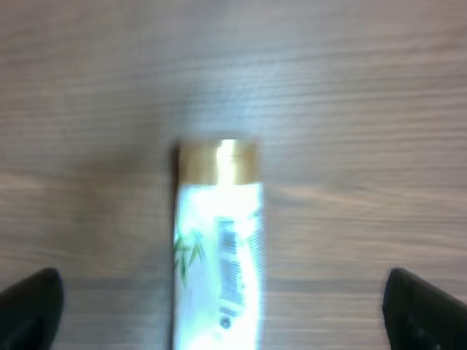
1. From the spot where the gripper fingertips meet, where is the barcode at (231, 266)? I want three numbers in m, along the camera axes x right, y up, z forward.
(0.008, -0.019, 0.085)
